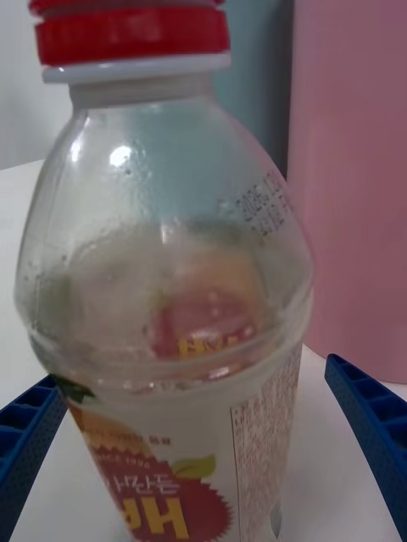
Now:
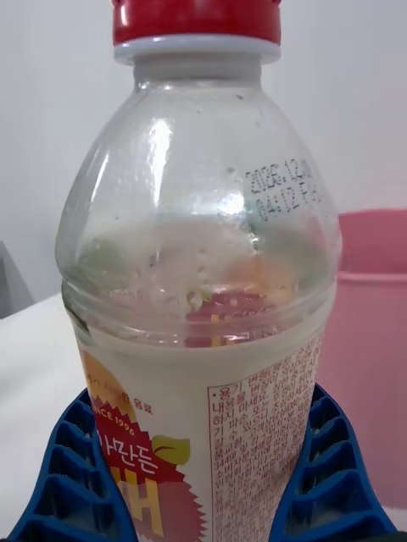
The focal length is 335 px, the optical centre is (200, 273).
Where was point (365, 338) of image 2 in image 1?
out of view
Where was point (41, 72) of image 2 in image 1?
out of view
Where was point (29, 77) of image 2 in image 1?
out of view
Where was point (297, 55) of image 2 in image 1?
out of view
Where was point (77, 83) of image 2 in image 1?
out of view
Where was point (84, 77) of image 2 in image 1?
out of view
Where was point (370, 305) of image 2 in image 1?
out of view
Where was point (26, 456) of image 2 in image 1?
out of view
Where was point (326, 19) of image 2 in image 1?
out of view
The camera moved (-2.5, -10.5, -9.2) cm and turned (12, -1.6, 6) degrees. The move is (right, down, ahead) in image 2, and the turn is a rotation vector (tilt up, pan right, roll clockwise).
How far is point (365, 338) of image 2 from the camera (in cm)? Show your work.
In image 1: out of view, so can't triangulate
Estimated depth: about 22.3 cm
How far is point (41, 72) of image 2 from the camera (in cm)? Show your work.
In image 1: out of view, so can't triangulate
Estimated depth: about 66.0 cm
